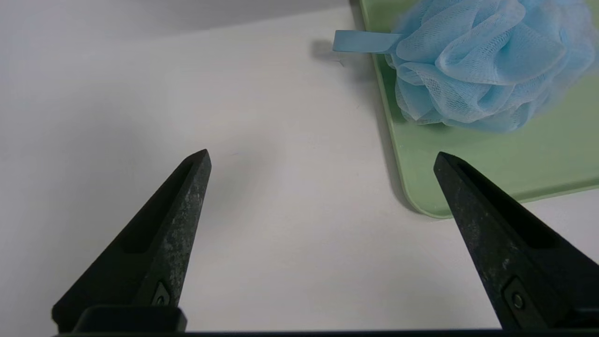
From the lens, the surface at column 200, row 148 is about 28.4 cm away.
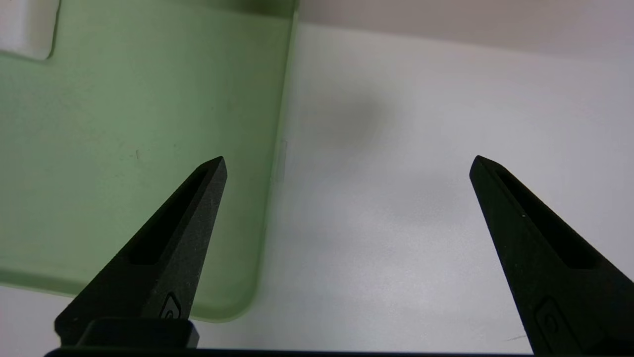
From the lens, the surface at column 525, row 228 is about 8.4 cm away.
